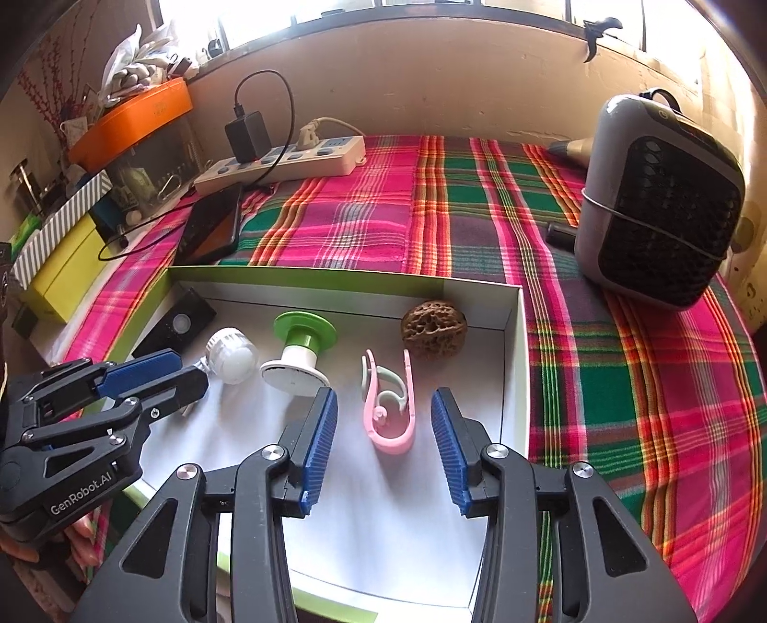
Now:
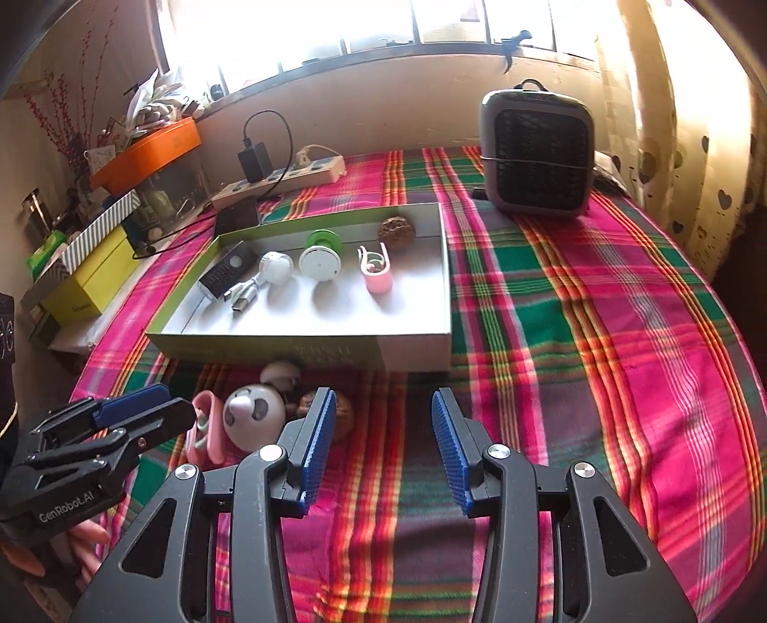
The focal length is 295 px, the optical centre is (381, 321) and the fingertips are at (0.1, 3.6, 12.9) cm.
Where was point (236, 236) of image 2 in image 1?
[190, 273]
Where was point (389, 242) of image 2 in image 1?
[420, 353]
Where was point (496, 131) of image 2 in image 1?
[624, 167]
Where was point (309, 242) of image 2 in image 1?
[281, 326]
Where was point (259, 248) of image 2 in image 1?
[220, 298]
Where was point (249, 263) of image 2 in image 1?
[203, 323]
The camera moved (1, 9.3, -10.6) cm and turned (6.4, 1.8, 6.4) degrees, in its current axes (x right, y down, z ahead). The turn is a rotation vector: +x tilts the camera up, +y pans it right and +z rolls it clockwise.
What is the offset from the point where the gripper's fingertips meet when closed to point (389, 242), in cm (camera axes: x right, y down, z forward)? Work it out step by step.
Match in image 1: (420, 353)
Lens distortion: small
With the camera's turn undone = (420, 353) rotated by (-6.4, -1.8, -6.4) degrees = (416, 382)
Disparity in y = 382 - 242 = 140 px
Pixels from centre = 382 - 321 = 61 px
Depth = (focal length * move down - pixels from centre * move ahead) / disparity = (295 * 9.3 - 61 * (-10.6)) / 140 = (2743.5 - (-646.6)) / 140 = 3390.1 / 140 = 24.2 cm
Right of the camera = (x - centre x) * depth / focal length = (389 - 381) * 24.2 / 295 = 0.7 cm
Down from the camera = (y - centre y) * depth / focal length = (242 - 321) * 24.2 / 295 = -6.5 cm
Offset = (right, down, depth) - fingertips = (0.7, -6.5, 24.2) - (0.1, 3.6, 12.9) = (0.6, -10.1, 11.3) cm
Between the fingers? no
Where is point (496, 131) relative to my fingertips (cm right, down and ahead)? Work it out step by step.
Match in image 1: (624, 167)
Lens distortion: too large to triangulate
Estimated depth: about 21.7 cm
Right of the camera: about 10.7 cm
Down from the camera: about -17.7 cm
Offset = (right, down, depth) - fingertips = (10.7, -17.7, 21.7) - (0.1, 3.6, 12.9) = (10.6, -21.3, 8.8) cm
Between the fingers? no
